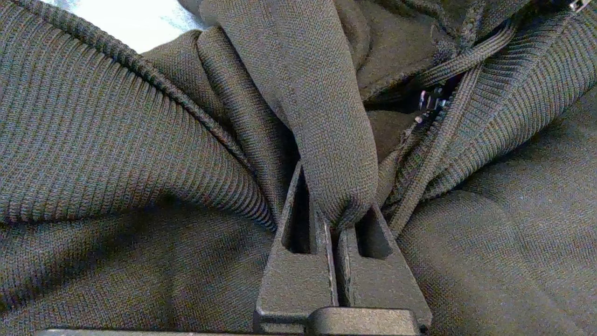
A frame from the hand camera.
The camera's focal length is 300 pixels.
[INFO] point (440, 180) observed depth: 12.9 cm.
